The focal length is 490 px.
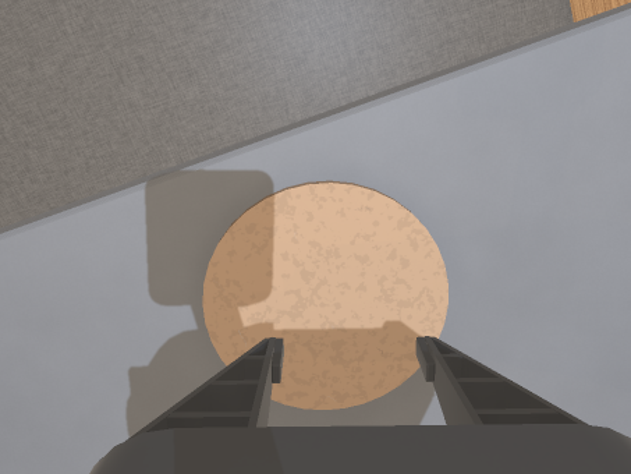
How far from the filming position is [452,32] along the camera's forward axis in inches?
39.50

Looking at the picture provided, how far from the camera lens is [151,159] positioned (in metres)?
1.06

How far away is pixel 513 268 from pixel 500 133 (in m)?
0.05

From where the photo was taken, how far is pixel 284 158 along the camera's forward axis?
0.17 metres

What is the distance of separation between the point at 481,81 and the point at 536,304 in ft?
0.29

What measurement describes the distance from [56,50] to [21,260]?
0.99 meters

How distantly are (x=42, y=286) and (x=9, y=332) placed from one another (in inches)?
0.91

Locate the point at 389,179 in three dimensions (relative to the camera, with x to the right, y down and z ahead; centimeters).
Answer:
(2.6, -2.1, 17.3)

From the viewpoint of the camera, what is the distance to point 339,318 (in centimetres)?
18.4

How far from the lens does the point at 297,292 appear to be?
0.592ft

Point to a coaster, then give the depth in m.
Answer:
[328,292], 0.181 m

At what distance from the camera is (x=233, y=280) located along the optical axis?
0.585ft

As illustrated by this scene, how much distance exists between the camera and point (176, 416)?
0.11 metres

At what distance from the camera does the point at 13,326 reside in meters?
0.18

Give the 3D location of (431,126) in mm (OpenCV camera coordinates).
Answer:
(40, -38, 168)
